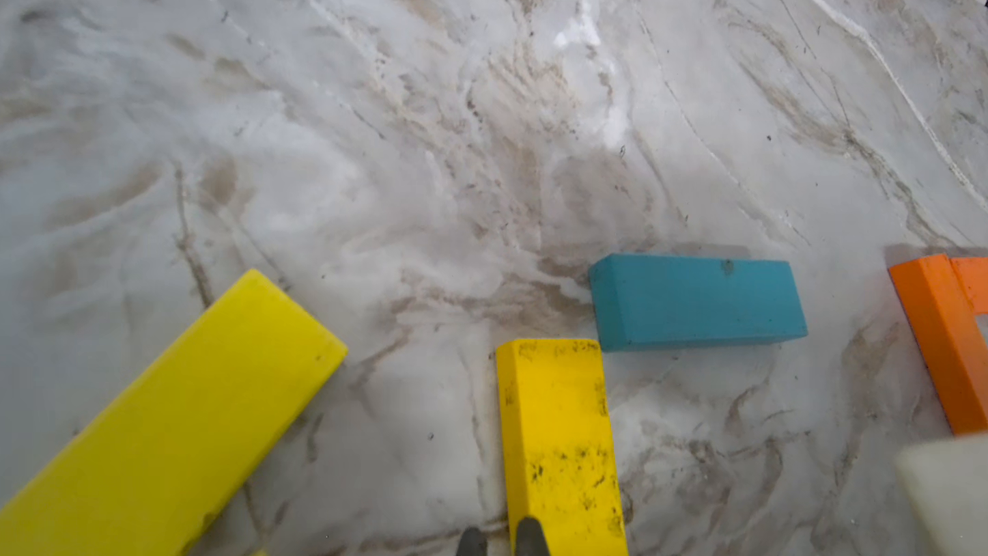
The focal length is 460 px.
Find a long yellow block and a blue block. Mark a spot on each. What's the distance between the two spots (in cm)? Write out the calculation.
Long yellow block: pixel (121, 473), depth ~ 9.1 cm
Blue block: pixel (695, 299), depth ~ 16.1 cm
Gap in the image plane ~ 14.8 cm
Depth gap = 16.1 - 9.1 = 7.0 cm
Straight-line distance = sqrt(gap in the image plane**2 + depth gap**2) = sqrt(14.8**2 + 7.0**2) = 16.4 cm
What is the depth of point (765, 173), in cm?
22.3
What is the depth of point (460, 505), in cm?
12.7
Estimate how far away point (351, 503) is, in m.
0.117
